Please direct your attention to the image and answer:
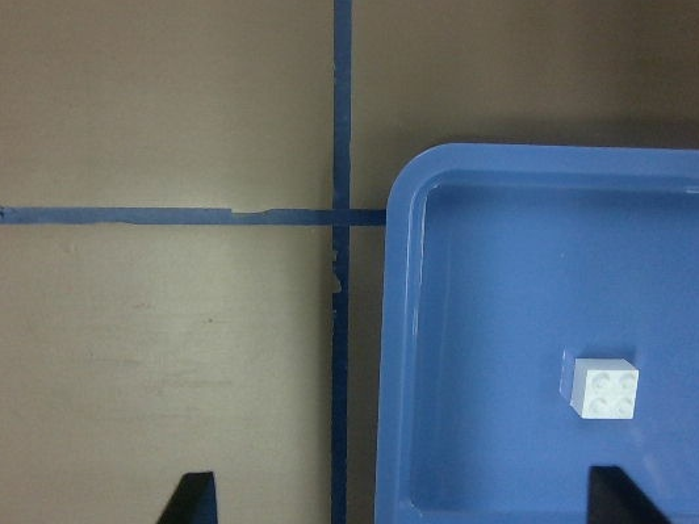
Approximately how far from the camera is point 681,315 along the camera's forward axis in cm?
37.9

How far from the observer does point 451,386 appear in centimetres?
38.5

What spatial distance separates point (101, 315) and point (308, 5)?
218mm

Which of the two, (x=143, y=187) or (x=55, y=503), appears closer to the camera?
(x=143, y=187)

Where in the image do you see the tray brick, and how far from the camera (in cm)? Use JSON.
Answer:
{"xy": [603, 385], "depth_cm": 36.5}

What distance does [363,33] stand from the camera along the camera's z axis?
339 millimetres

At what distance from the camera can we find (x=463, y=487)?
0.400 meters

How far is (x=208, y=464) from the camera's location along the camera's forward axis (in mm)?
393

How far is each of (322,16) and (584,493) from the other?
1.129 feet

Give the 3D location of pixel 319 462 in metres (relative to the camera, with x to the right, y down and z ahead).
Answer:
(-0.019, 0.130, 0.395)

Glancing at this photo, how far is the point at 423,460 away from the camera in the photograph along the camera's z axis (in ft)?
1.296

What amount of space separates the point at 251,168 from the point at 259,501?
21.6cm

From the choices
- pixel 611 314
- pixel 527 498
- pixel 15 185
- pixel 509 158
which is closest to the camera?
pixel 509 158

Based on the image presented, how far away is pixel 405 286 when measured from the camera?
0.340 metres

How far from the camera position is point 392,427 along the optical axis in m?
0.357

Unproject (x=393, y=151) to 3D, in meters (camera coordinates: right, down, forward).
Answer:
(0.026, -0.064, 0.353)

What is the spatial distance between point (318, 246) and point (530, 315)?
0.451ft

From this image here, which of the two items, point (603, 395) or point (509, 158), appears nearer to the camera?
point (509, 158)
